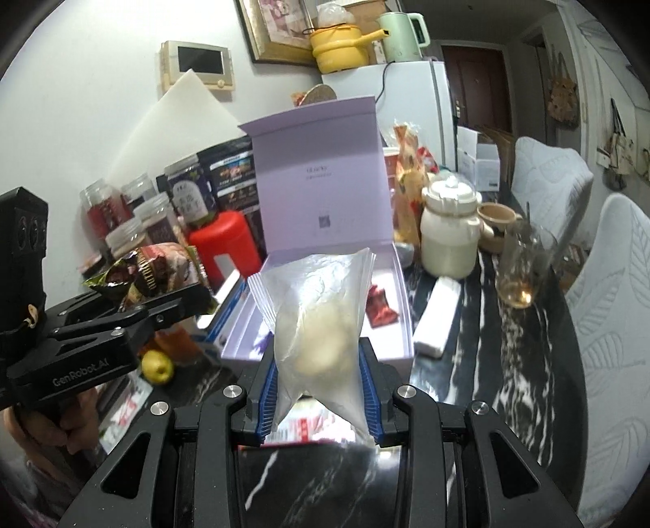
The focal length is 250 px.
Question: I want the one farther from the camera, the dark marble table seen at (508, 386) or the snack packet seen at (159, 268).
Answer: The dark marble table is the farther one.

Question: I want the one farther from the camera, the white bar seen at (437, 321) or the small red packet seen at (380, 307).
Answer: The small red packet is the farther one.

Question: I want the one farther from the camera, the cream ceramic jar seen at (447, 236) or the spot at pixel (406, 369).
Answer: The cream ceramic jar seen at (447, 236) is the farther one.

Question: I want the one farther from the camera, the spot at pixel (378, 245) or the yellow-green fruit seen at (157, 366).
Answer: The spot at pixel (378, 245) is the farther one.

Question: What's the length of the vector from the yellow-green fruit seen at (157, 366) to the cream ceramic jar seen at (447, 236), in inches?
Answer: It comes to 18.1 inches.

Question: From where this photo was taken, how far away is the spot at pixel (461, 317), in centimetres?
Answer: It's about 31.3 centimetres away.

